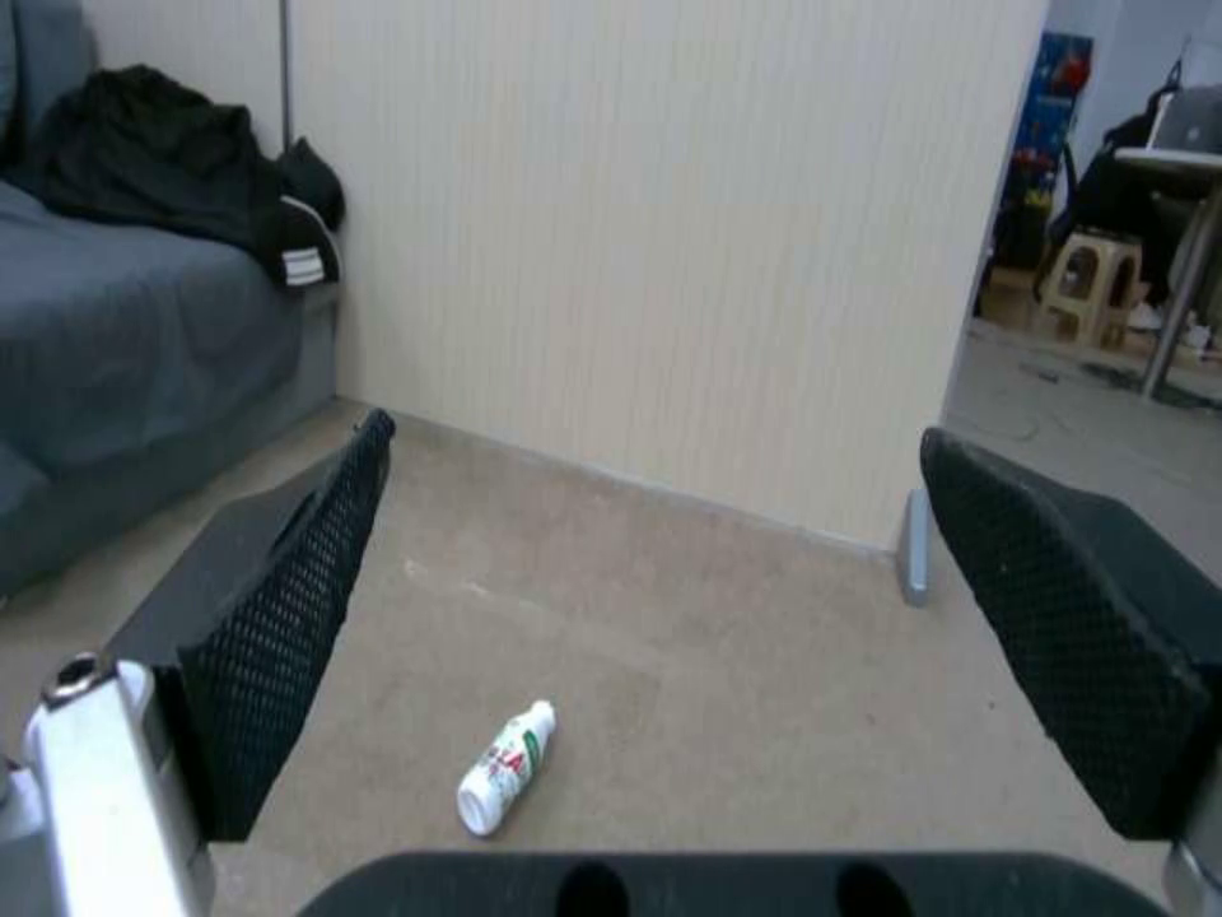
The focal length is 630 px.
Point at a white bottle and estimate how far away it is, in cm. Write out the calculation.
Pixel: (503, 772)
Opposite edges: (487, 750), (530, 781)
Span in pixels = √((530 − 487)² + (781 − 750)²) = 53 px
Real span ≈ 5.2 cm
Depth = focal length × real span ÷ span in pixels = 630 × 5.2 ÷ 53 = 61.8 cm
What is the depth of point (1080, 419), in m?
2.23
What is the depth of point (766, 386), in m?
1.19
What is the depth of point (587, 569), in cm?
102.1
